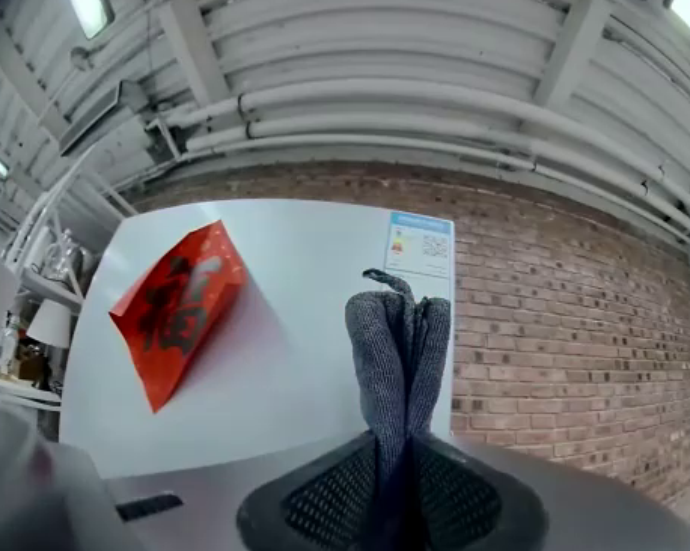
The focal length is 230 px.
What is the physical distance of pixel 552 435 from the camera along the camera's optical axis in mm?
472

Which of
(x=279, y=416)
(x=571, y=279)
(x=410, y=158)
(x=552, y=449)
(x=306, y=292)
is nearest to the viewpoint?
(x=279, y=416)

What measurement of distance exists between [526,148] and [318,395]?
4.618 feet

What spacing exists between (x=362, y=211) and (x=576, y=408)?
1.044 m

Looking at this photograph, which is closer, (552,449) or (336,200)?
(552,449)

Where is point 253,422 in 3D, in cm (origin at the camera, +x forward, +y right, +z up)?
(16.0, -7.9, -11.2)

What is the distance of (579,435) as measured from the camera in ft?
1.426

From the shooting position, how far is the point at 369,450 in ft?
0.270

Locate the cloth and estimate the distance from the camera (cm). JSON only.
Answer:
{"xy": [396, 369], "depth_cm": 9.7}

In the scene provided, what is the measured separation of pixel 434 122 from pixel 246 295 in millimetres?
1198

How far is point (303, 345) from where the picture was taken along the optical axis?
18.6cm

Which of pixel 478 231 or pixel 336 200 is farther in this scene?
pixel 336 200

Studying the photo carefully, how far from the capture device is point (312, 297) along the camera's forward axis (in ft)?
0.675

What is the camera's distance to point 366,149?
1.294 m

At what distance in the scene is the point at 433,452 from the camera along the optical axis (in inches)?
2.76

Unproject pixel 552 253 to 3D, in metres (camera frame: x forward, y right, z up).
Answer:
(0.843, 0.985, 0.156)

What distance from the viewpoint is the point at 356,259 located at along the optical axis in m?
0.220

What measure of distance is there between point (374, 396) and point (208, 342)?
0.171 meters
